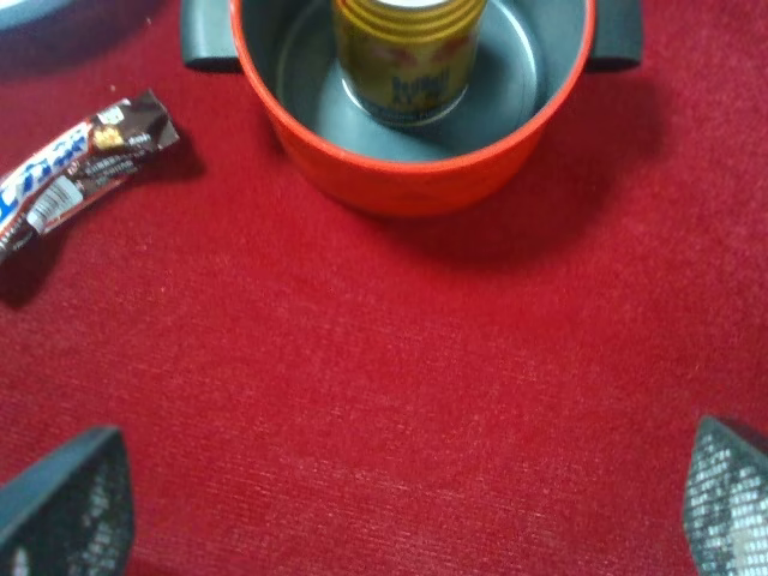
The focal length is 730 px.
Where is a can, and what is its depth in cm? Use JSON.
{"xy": [406, 58], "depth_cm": 29.4}
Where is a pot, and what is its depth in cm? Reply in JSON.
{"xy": [396, 180], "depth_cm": 28.8}
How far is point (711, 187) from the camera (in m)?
0.350
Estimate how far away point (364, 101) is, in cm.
34.4
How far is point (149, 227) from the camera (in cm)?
34.6
